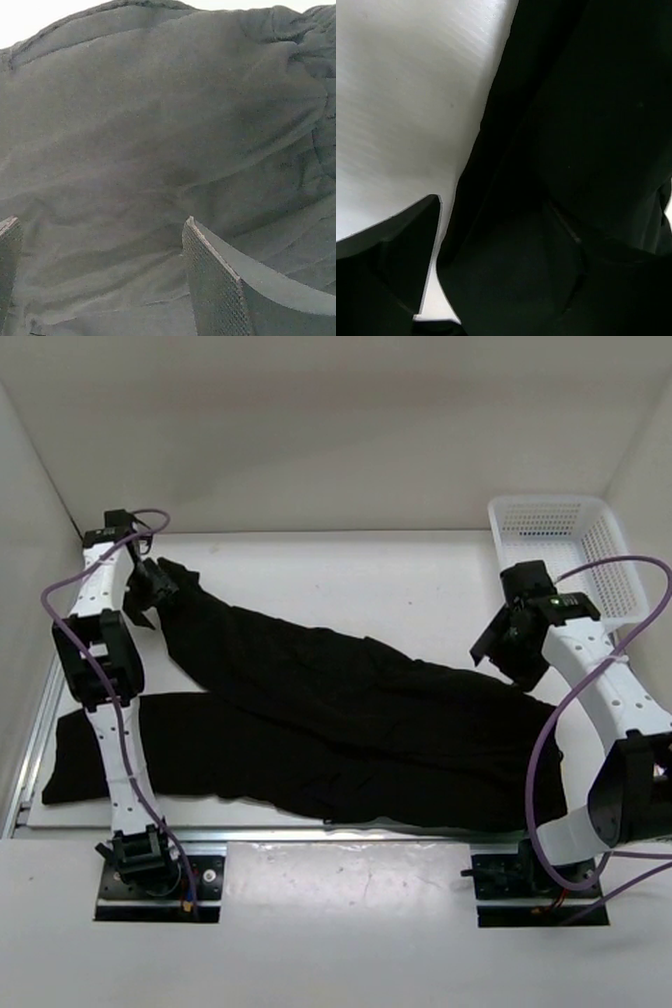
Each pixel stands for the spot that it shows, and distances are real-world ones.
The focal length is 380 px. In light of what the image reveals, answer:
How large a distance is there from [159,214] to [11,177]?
0.339ft

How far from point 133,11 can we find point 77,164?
9.5cm

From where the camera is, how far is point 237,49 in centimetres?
20.8

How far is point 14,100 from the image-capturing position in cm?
23.0

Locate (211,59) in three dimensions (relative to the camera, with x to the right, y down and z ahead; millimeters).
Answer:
(22, -57, 207)

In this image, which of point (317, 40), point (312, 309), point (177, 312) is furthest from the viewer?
point (177, 312)

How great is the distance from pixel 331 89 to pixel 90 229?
17.4 cm

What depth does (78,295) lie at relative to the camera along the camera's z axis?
28.0cm

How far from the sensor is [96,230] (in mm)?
267

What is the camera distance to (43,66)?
223 mm

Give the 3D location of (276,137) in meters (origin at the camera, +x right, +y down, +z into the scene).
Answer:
(0.060, -0.017, 0.223)

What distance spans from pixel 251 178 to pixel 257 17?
93 millimetres

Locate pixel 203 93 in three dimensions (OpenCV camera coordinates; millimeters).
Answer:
(19, -41, 212)

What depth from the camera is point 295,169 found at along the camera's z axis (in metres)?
0.24

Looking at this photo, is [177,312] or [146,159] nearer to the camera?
[146,159]

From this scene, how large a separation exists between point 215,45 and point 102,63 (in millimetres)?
63

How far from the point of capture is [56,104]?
0.732ft

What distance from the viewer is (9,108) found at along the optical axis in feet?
0.76

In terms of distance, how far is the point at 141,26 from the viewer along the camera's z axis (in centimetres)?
21.4

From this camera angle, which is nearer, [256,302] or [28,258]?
[256,302]

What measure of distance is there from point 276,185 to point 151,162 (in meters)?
0.08

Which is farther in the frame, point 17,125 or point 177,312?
point 177,312

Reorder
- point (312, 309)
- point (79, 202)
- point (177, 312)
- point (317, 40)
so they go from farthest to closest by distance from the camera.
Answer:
point (177, 312), point (79, 202), point (317, 40), point (312, 309)
